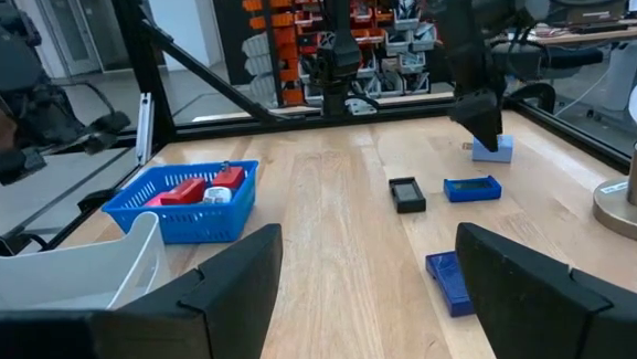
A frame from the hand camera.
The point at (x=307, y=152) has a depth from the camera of 62.1 centimetres.
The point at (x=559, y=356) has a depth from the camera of 6.2 centimetres.
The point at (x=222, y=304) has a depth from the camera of 6.5 centimetres.
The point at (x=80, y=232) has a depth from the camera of 46.7 centimetres.
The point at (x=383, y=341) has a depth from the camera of 26.6 centimetres.
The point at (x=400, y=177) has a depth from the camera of 50.3 centimetres.
